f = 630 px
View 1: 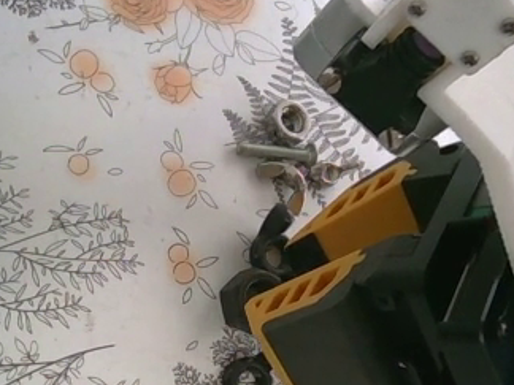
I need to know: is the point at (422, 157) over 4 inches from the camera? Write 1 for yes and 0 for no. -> 1
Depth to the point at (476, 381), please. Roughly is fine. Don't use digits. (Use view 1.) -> six inches
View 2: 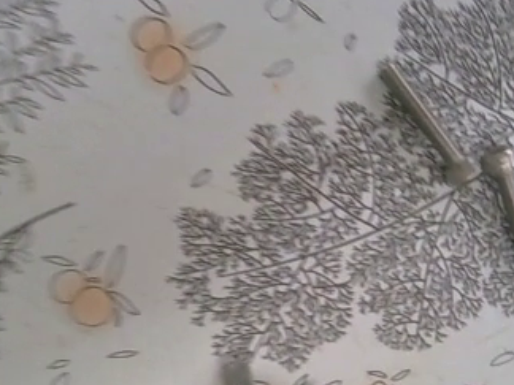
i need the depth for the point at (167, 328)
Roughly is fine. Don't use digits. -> six inches
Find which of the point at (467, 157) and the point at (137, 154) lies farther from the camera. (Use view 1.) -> the point at (137, 154)
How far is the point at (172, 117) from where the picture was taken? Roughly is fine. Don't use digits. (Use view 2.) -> six inches
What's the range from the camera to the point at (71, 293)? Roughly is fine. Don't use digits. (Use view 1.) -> nine inches
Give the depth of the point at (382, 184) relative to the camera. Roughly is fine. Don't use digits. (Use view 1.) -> nine inches
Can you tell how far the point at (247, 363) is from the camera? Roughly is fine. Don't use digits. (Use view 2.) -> six inches
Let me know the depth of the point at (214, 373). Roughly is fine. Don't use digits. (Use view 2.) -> six inches
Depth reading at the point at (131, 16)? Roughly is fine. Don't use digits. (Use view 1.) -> ten inches
